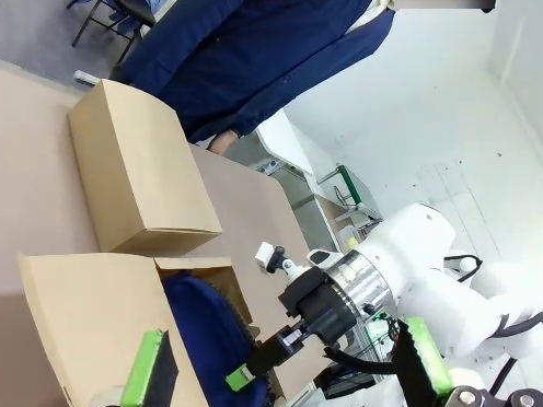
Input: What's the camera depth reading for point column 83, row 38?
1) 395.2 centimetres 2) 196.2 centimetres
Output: 2) 196.2 centimetres
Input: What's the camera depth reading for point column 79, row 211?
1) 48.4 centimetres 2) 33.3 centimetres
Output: 1) 48.4 centimetres
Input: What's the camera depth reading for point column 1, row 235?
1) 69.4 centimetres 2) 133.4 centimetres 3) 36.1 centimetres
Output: 3) 36.1 centimetres
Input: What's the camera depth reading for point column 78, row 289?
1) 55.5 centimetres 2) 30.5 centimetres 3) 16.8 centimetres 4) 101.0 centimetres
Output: 2) 30.5 centimetres
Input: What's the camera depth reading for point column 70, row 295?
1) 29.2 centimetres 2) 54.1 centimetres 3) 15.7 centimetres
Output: 1) 29.2 centimetres
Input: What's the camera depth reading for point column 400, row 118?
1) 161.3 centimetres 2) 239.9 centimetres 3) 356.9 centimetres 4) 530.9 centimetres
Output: 3) 356.9 centimetres
